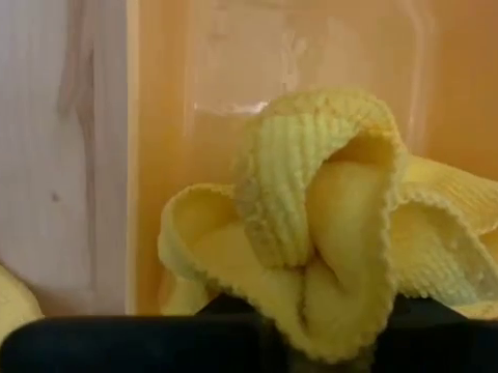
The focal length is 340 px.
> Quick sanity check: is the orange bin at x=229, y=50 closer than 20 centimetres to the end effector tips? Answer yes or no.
yes
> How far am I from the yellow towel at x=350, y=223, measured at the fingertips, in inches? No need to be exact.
2 inches
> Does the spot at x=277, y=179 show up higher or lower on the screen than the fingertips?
higher
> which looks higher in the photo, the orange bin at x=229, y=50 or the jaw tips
the orange bin at x=229, y=50
